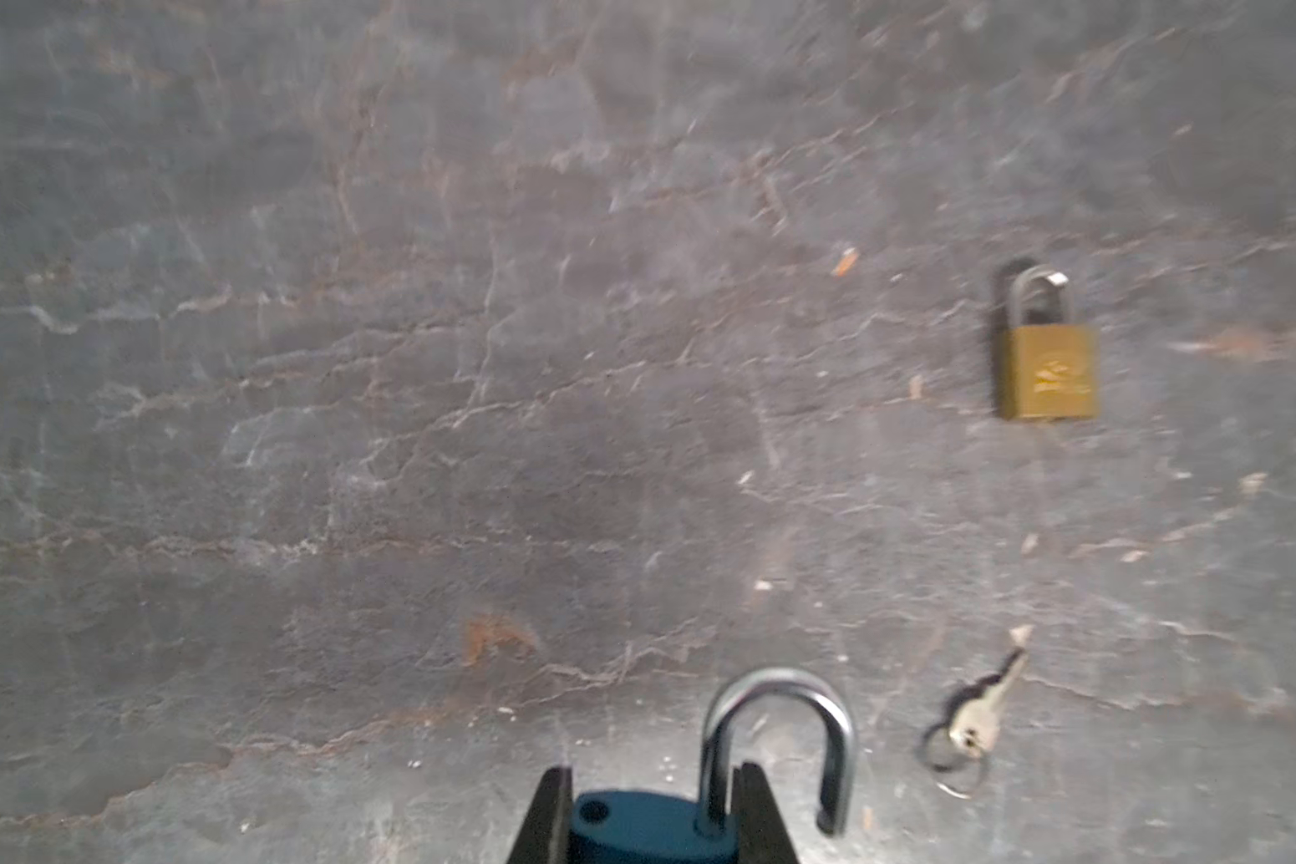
Could you tell me how long the brass padlock is in the real world, in inches? A rough figure will do. -> 2 inches
Judging by the image, how wide do you think the brass padlock is, in inches? A rough figure will do. -> 1 inch
